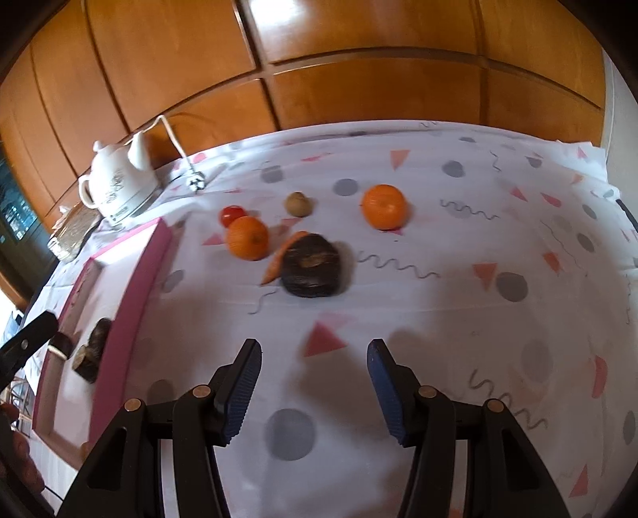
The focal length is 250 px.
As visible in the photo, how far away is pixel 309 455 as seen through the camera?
10.6 centimetres

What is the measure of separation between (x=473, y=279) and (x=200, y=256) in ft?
0.826

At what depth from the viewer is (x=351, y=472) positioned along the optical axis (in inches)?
3.78

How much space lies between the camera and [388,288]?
0.562ft

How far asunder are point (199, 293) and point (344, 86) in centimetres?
38.8

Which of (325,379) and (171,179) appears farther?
(171,179)

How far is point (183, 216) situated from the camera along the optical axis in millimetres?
302

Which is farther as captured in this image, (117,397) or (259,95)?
(259,95)

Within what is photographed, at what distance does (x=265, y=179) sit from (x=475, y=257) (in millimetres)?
262

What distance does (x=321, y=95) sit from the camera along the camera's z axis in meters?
0.338

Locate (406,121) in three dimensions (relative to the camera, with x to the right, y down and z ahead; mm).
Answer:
(158, -263, 330)

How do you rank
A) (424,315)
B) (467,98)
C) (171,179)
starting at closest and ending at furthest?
(424,315) → (467,98) → (171,179)

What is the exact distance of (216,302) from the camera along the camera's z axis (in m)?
0.191

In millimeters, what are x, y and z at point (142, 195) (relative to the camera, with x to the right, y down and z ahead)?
(-347, -167, 389)

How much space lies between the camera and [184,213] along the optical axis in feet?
1.001

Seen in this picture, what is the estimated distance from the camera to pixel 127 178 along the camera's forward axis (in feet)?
1.131

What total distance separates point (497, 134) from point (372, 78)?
0.244 meters
